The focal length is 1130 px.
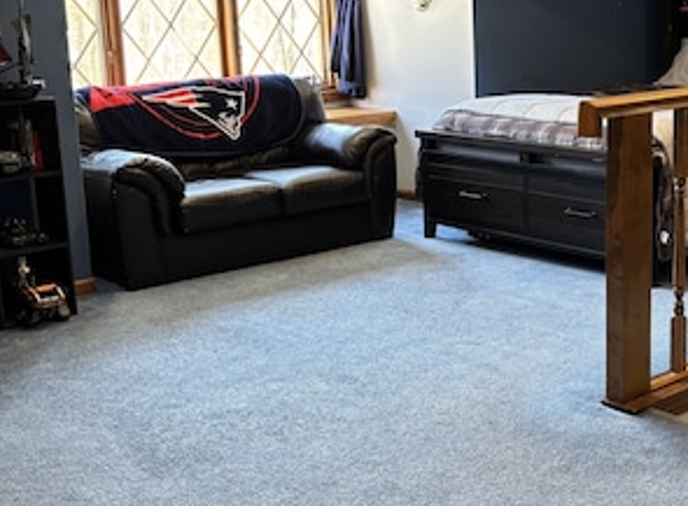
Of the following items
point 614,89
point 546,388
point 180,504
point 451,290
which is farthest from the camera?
point 614,89

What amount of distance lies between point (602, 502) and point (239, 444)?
1.04 meters

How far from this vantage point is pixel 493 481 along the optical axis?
279cm

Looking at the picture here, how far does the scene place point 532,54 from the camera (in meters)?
6.28

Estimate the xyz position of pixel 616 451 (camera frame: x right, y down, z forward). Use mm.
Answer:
(711, 519, 2894)

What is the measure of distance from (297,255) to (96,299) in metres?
0.96

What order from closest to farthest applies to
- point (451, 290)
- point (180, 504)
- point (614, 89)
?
point (180, 504)
point (451, 290)
point (614, 89)

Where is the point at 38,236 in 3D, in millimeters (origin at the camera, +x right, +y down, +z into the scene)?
(-1166, -67, 4555)

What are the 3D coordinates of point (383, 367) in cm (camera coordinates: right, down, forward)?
(13, 37, 369)

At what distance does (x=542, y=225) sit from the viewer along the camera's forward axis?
4.95m

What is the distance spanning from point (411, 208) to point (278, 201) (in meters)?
1.42

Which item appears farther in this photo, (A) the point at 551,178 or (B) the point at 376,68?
(B) the point at 376,68

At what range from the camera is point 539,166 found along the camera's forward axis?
16.2ft

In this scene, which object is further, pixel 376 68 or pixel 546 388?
pixel 376 68

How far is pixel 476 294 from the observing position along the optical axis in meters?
4.49

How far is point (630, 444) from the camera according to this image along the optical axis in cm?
293

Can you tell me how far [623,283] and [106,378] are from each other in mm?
1726

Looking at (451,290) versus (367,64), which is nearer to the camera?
(451,290)

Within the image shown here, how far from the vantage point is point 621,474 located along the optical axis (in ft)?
9.06

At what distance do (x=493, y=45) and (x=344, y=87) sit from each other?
1092mm

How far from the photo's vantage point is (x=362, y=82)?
22.5ft

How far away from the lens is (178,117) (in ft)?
18.1

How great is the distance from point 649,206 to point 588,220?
5.62 ft
